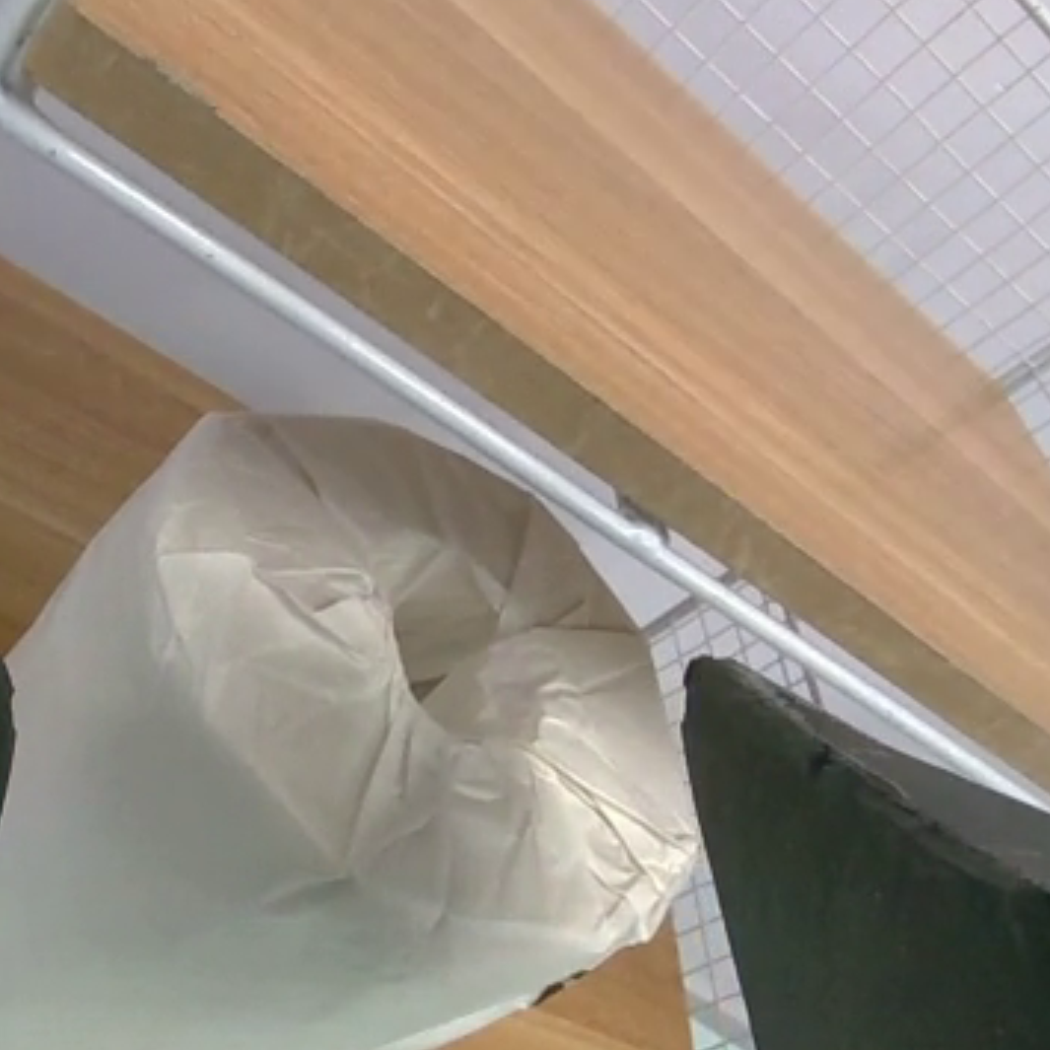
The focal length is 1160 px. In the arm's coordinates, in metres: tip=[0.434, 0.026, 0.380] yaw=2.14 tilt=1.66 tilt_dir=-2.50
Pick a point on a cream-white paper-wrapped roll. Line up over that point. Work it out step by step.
Cream-white paper-wrapped roll: at (317, 752)
Going straight down, the gripper lands at: (294, 730)
Error right in the picture ≈ 0.004 m
Error up in the picture ≈ -0.001 m
Picture right, in the arm's axes = (cos(yaw), sin(yaw)) = (cos(2.14), sin(2.14)) = (-0.539, 0.842)
Picture up, in the arm's axes = (-sin(yaw), cos(yaw)) = (-0.842, -0.539)
Move = error right * picture right + error up * picture up = 0.004 * (-0.539, 0.842) + (-0.001) * (-0.842, -0.539) = (-0.001, 0.004) m
Goal = tip + move = (0.434, 0.026) + (-0.001, 0.004) = (0.433, 0.030) m
Distance to move = sqrt((-0.001)^2 + 0.004^2) = 0.004 m
Lined up before moving (within 0.02 m)? 0.004 < 0.02, so yes
